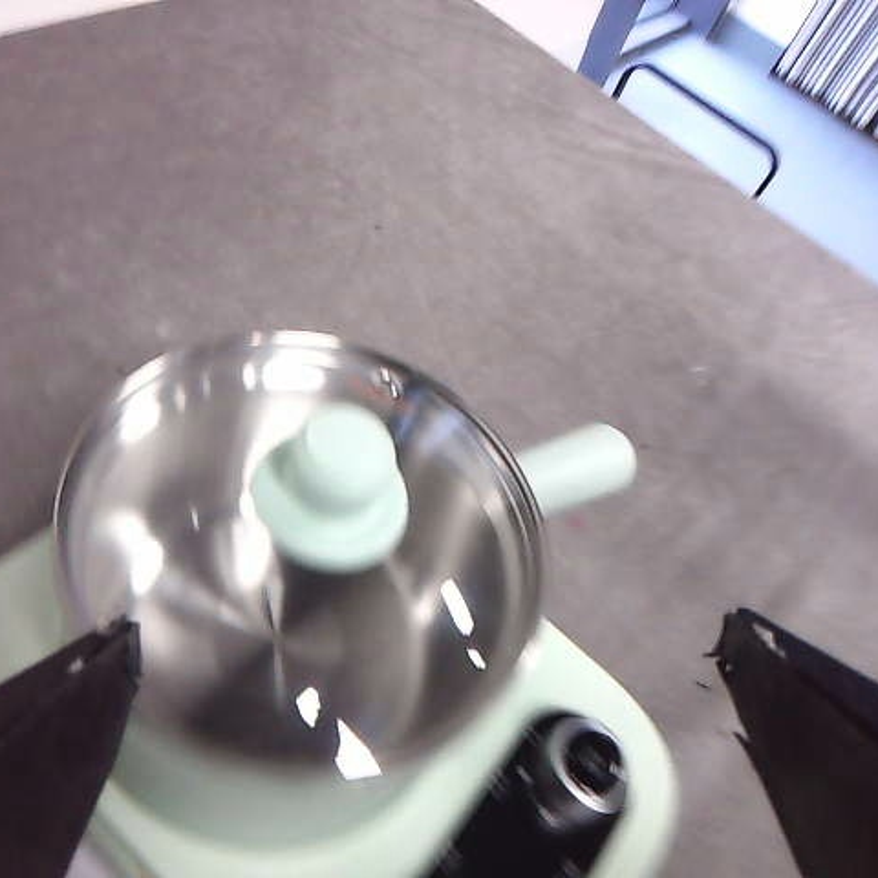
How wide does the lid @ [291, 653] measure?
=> About 15.4 cm
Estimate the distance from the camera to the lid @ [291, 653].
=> About 24.6 cm
